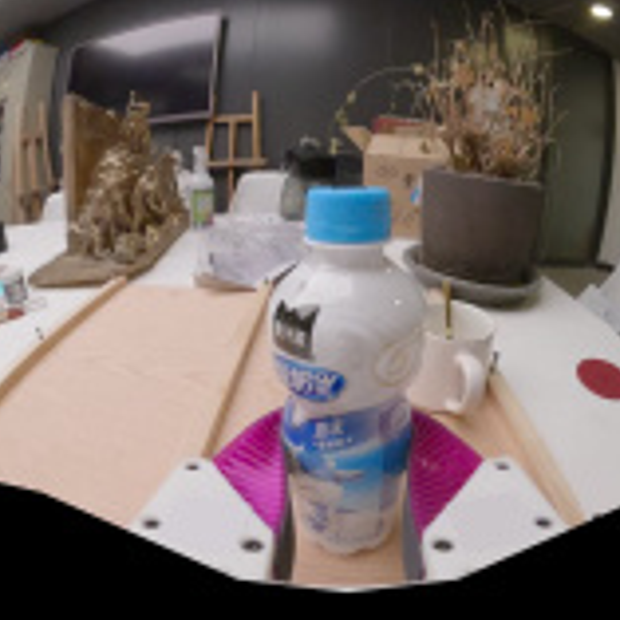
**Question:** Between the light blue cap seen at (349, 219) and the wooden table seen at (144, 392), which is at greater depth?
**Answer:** The wooden table

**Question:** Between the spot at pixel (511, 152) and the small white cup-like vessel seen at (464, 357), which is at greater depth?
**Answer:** The spot at pixel (511, 152)

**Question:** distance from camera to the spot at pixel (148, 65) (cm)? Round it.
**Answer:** About 193 cm

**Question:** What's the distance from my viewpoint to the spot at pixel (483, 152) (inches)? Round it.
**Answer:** About 19 in

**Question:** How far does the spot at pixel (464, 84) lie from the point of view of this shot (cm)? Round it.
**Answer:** About 50 cm

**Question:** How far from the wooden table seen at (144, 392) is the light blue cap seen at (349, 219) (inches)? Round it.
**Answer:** About 12 in

